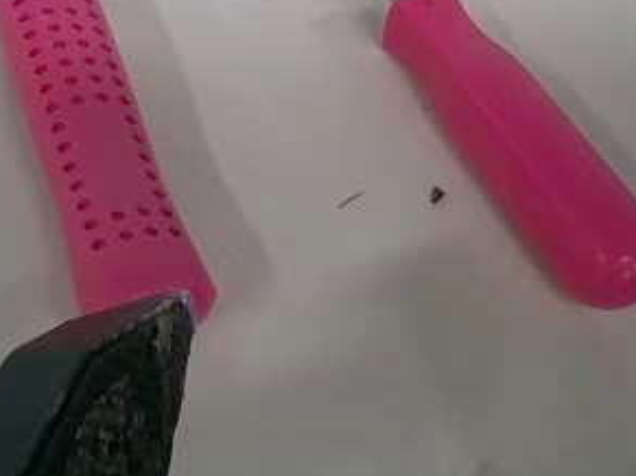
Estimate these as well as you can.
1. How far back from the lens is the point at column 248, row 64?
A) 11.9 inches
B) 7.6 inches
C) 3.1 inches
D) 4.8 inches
B
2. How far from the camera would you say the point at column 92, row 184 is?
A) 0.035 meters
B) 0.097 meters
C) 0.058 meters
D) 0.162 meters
D
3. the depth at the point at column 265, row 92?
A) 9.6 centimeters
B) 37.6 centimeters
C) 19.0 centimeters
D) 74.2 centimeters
C
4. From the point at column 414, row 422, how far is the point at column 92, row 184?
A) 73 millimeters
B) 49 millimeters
A
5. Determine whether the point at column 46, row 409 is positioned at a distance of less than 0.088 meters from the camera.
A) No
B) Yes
B
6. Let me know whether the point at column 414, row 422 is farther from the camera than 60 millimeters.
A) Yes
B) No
A
